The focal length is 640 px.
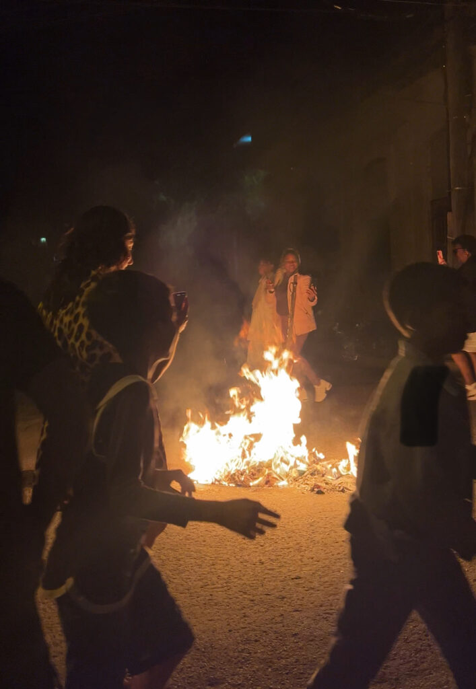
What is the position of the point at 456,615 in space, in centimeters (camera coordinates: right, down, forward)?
(74, 92, 215)

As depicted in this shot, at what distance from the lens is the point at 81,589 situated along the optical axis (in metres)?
1.96

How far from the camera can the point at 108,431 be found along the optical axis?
1.88 meters

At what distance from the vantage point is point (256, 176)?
2494 cm

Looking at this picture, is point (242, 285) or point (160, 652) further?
point (242, 285)

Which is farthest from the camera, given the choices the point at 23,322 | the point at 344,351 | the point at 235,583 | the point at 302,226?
the point at 302,226

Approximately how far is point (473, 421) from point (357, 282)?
1274 cm

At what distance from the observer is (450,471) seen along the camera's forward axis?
2.09m

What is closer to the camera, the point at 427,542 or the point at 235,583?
the point at 427,542

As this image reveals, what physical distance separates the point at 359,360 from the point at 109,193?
17.6 m

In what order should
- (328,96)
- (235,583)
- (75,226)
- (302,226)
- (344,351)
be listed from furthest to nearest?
(302,226), (328,96), (344,351), (235,583), (75,226)

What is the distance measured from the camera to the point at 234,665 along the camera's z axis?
3027 millimetres

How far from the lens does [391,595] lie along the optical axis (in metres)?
2.21

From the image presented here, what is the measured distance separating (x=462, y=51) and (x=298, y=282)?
3.75 meters

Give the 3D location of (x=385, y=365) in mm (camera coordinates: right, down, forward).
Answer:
(2913, 419, 12555)

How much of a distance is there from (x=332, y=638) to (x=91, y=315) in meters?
1.43

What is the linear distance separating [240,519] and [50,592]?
0.67m

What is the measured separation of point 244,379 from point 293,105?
13.0 meters

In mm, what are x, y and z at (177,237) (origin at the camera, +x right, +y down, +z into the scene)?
(-2566, -4547, 26906)

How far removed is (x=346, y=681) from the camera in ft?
7.30

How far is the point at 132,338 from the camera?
204 centimetres

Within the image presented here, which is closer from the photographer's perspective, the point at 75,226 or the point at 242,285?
the point at 75,226

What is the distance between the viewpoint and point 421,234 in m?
15.5
